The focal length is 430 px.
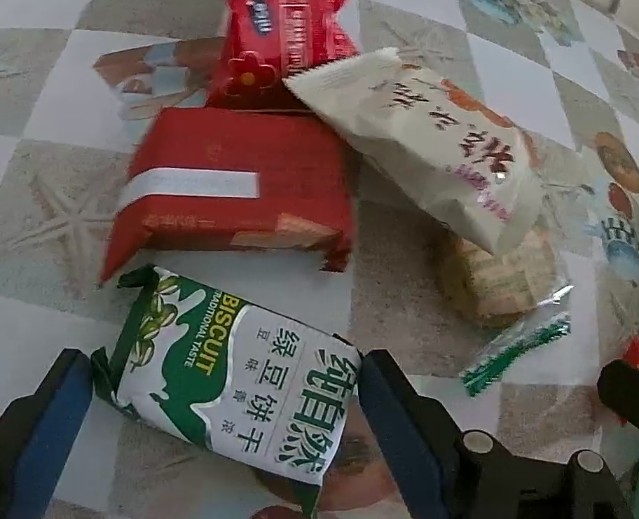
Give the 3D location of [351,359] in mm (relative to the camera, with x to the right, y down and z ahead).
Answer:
(9, 28, 118)

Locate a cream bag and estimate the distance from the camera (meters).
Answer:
[434, 141], 0.125 meters

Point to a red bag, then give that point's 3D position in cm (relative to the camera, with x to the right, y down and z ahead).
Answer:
(280, 15), at (-0.9, -8.1, 12.7)

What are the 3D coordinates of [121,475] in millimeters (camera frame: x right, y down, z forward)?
(-57, 68, 110)

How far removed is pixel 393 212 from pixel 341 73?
0.055m

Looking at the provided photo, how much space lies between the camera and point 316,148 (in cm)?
13.2

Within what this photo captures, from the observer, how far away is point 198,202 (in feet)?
0.376

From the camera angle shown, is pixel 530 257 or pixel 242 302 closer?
pixel 242 302

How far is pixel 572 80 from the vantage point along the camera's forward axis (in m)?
0.235

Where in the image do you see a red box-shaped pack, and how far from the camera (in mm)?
(231,190), 119 mm

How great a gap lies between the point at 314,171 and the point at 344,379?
0.201 feet

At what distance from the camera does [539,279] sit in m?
0.147

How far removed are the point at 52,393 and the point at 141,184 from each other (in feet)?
0.205

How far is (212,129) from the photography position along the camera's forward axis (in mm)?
122

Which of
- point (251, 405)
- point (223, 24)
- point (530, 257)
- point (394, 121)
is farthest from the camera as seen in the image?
point (223, 24)

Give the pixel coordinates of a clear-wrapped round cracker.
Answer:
(497, 274)

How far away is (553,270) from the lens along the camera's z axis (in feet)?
0.492

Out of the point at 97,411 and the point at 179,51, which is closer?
the point at 97,411

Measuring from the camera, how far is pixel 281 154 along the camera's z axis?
12.7 cm

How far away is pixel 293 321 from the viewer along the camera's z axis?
115mm

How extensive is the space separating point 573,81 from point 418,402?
0.254m
